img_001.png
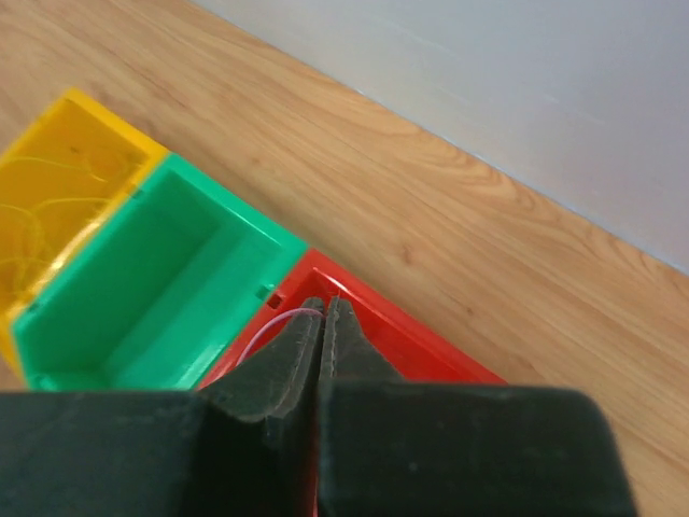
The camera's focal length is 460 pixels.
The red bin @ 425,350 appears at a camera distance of 215 mm.
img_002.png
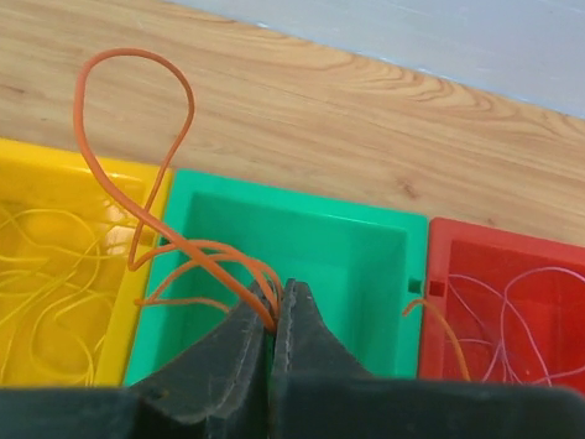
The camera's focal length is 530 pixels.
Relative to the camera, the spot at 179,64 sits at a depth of 353 mm.
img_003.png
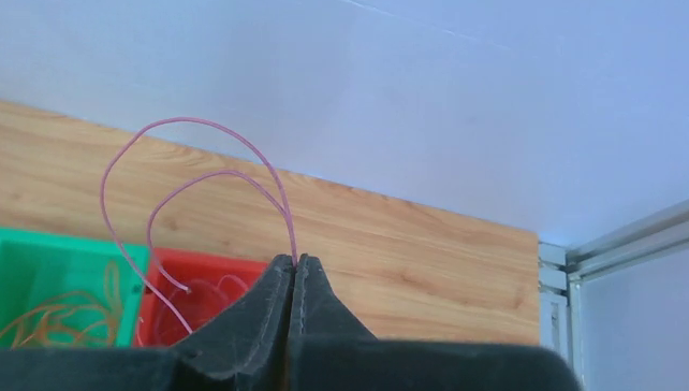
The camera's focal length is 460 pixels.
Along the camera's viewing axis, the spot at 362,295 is 465 mm out.
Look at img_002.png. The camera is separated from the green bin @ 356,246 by 272 mm.
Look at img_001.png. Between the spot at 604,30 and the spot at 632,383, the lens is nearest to the spot at 604,30.
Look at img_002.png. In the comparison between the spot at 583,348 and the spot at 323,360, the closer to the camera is the spot at 323,360.
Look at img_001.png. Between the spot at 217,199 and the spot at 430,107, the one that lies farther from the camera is the spot at 430,107.
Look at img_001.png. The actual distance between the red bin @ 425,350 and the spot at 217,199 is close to 147 mm.
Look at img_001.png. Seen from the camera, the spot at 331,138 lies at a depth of 368 mm.
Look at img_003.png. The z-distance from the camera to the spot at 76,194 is 432 mm.
